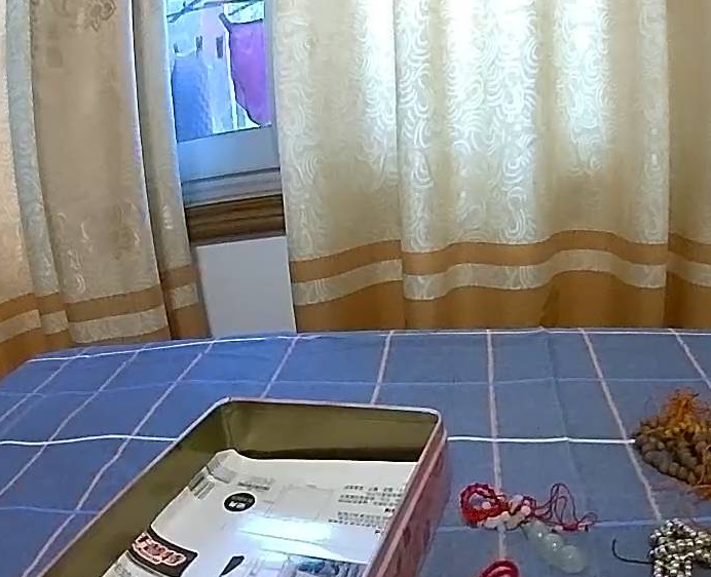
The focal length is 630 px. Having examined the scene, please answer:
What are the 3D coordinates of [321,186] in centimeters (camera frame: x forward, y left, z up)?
(89.8, 5.1, 14.7)

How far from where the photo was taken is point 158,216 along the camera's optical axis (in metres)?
0.96

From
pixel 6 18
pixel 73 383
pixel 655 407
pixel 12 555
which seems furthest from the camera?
pixel 6 18

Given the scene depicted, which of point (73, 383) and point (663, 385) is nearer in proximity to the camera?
point (663, 385)

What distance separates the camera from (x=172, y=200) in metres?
0.97

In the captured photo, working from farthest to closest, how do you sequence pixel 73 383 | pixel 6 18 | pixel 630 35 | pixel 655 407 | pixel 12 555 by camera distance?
pixel 6 18 > pixel 630 35 > pixel 73 383 > pixel 655 407 > pixel 12 555

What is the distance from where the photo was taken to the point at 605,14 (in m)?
0.80

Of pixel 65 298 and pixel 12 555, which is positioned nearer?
pixel 12 555

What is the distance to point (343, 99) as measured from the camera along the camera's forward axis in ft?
2.90

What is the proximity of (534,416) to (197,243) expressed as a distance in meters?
0.75

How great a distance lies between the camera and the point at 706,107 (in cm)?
79.6

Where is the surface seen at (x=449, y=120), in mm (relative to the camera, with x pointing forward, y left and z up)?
(837, -120, 232)

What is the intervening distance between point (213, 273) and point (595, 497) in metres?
0.83

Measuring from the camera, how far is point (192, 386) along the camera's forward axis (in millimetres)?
531

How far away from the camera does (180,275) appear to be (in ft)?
3.26

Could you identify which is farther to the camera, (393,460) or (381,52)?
(381,52)

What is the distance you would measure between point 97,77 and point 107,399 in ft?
1.74

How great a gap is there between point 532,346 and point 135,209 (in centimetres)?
61.4

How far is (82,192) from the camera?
868mm

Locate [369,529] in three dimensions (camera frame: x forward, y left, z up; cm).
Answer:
(32.3, -0.6, -12.9)

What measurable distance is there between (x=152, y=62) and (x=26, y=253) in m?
0.39

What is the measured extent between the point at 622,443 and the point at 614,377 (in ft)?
0.34

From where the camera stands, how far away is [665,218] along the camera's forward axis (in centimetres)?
82.0
